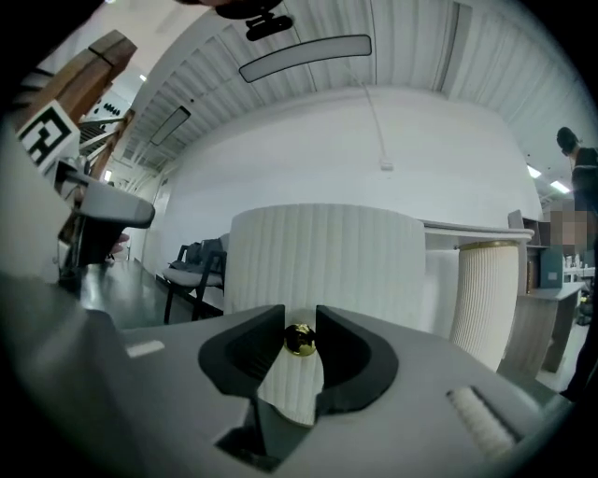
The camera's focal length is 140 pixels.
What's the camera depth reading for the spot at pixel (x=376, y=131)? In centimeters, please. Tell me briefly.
Depth: 89.3 cm.

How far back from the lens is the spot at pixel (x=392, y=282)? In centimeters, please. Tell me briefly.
Estimated at 11.2 cm.

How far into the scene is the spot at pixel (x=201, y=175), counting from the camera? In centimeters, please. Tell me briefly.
Around 151.1 cm.

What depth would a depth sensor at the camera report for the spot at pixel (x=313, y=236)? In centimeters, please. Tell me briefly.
The depth is 11.5 cm.

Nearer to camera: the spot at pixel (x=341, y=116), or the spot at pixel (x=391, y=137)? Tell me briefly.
Going with the spot at pixel (x=391, y=137).

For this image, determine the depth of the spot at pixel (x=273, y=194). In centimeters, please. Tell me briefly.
About 107.4 cm.

